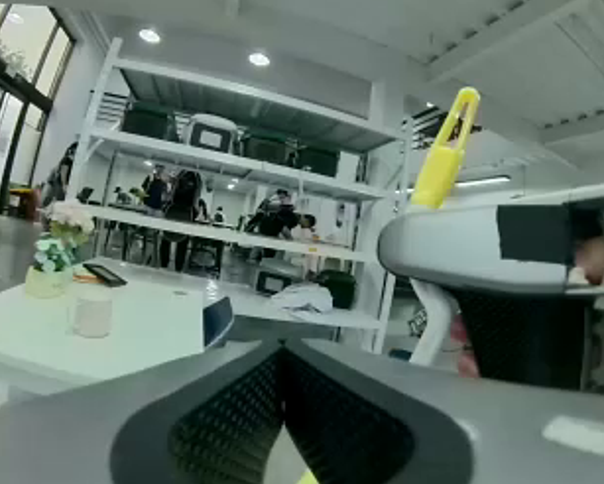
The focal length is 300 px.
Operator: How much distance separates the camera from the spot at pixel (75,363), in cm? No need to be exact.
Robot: About 50cm.
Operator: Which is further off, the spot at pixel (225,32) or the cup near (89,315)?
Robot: Looks like the spot at pixel (225,32).
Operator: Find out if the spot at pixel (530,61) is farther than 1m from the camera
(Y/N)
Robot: Y
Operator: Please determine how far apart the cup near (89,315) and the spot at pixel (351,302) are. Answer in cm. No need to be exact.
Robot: ~178cm
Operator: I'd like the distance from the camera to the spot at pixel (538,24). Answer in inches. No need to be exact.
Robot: 57in or so.
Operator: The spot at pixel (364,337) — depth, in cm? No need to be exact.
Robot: Around 243cm.
